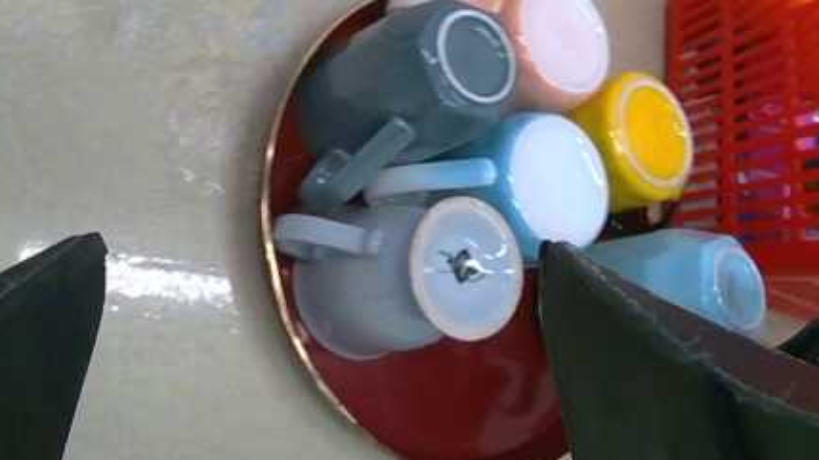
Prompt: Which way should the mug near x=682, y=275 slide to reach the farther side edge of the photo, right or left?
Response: left

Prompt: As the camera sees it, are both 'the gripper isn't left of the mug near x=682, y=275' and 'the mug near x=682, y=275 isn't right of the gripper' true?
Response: no

